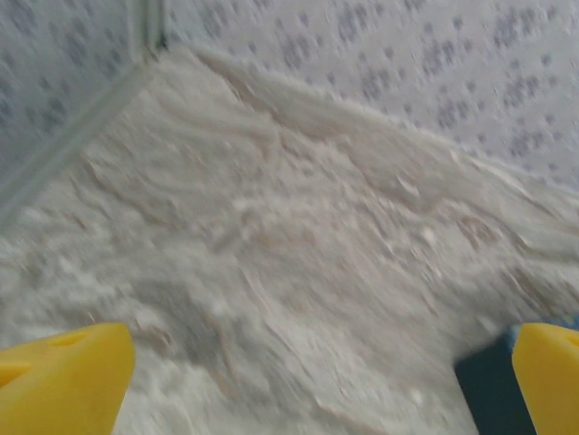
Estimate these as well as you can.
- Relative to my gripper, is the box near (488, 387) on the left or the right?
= right
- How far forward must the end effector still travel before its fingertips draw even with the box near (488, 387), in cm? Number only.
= 13.7
